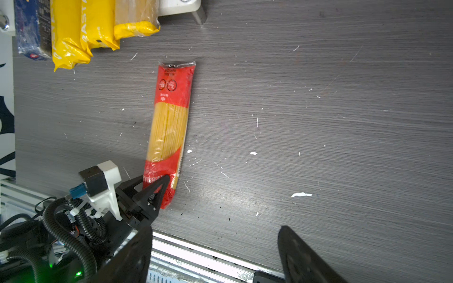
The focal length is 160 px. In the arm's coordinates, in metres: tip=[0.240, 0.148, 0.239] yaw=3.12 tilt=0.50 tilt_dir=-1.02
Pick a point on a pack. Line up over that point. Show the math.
Pack: at (171, 117)
Going straight down, the gripper lands at: (253, 164)
Gap right in the image ≈ -0.153 m
Gap up in the image ≈ 0.085 m
Image right, in the arm's axes = (cos(yaw), sin(yaw)) = (cos(3.12), sin(3.12)) = (-1.000, 0.022)
Image up, in the arm's axes = (-sin(yaw), cos(yaw)) = (-0.022, -1.000)
Move = gap right * image right + gap up * image up = -0.153 * (-1.000, 0.022) + 0.085 * (-0.022, -1.000) = (0.151, -0.088) m
Target = tip + move = (0.240, 0.148) + (0.151, -0.088) = (0.391, 0.060) m
Length of the move = sqrt(0.151^2 + (-0.088)^2) = 0.175 m
Lined up before moving (within 0.02 m)? 0.175 >= 0.02, so no
